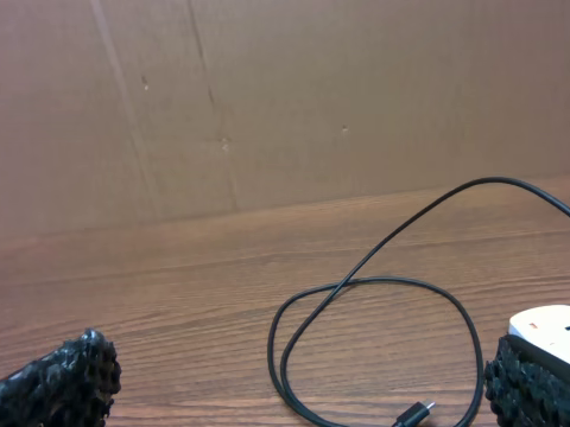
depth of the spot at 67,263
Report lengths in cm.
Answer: About 60.3 centimeters.
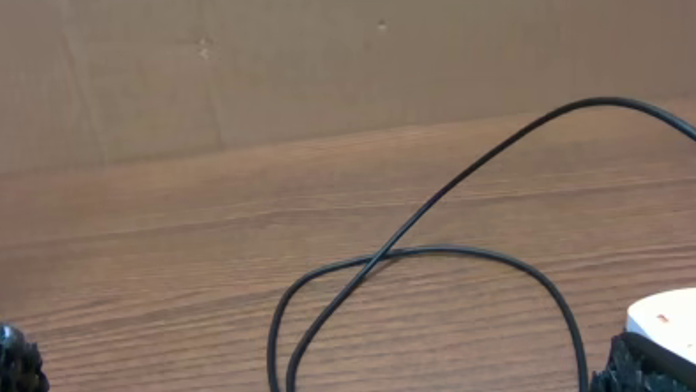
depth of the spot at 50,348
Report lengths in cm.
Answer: About 39.5 centimeters.
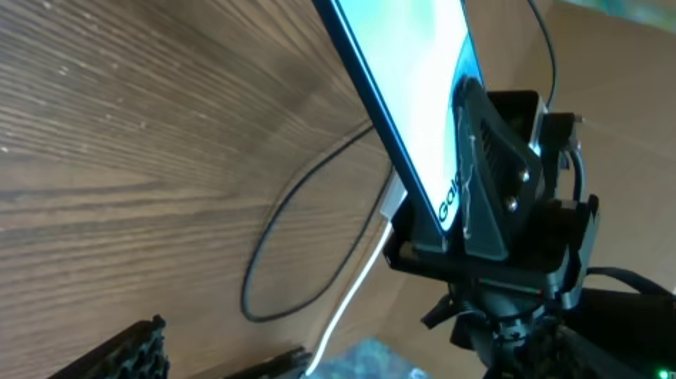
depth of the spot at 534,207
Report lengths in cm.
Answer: About 23.4 centimeters.
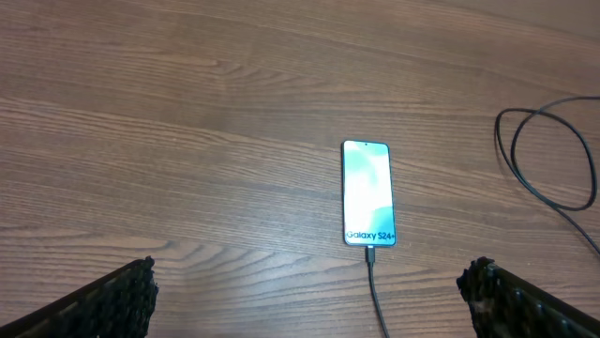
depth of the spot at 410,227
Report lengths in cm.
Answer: About 45.2 centimeters.
